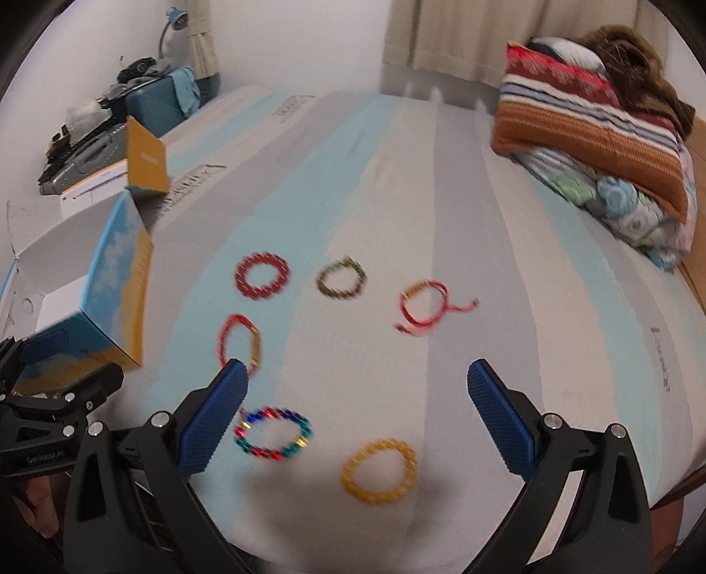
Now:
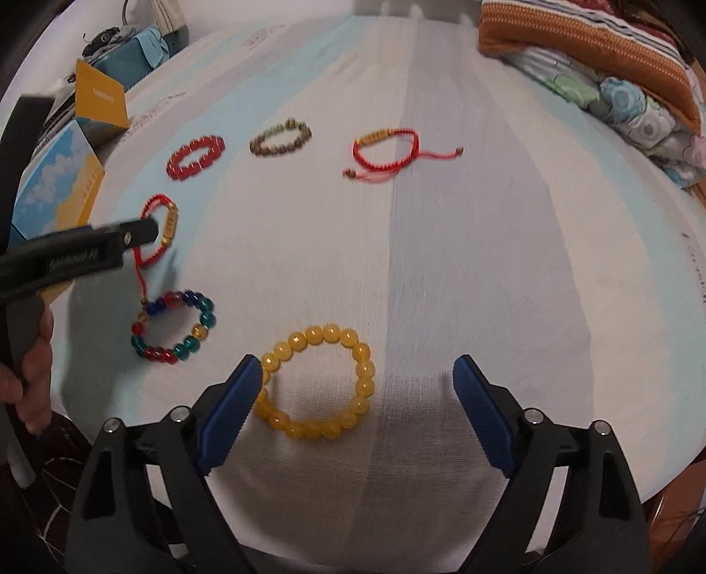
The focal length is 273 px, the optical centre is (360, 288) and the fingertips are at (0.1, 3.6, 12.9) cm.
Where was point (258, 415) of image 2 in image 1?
[346, 490]
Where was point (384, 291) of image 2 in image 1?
[424, 417]
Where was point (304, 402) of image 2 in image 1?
[373, 481]
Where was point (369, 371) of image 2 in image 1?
[414, 465]
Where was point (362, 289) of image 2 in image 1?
[409, 416]
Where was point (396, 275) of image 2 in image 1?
[430, 407]
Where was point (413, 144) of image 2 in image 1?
[443, 298]
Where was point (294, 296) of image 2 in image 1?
[367, 420]
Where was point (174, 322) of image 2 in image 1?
[277, 431]
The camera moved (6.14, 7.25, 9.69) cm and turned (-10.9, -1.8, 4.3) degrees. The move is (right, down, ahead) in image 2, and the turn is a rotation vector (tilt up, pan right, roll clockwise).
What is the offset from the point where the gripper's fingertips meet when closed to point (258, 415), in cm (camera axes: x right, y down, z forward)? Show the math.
Same point in image 1: (346, 490)
Lens distortion: too large to triangulate
Estimated depth ≈ 12.7 cm
Right of the camera ≈ -5.5 cm
Down from the camera ≈ 6.8 cm
From the fingertips = (right, down, depth) - fingertips = (-5.5, 6.8, 12.7) - (0.1, 3.6, 12.9) = (-5.6, 3.2, -0.2) cm
Would closing now pinch that exact spot? no
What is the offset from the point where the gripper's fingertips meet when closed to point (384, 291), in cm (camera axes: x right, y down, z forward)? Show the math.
Same point in image 1: (424, 417)
Lens distortion: too large to triangulate
Estimated depth ≈ 16.0 cm
Right of the camera = (x - centre x) × depth / focal length = (384 - 360) × 16.0 / 273 = 1.4 cm
Down from the camera = (y - centre y) × depth / focal length = (291 - 288) × 16.0 / 273 = 0.2 cm
From the fingertips = (right, down, depth) - fingertips = (1.4, 0.2, 16.0) - (0.1, 3.6, 12.9) = (1.3, -3.4, 3.1) cm
Would closing now pinch that exact spot? no
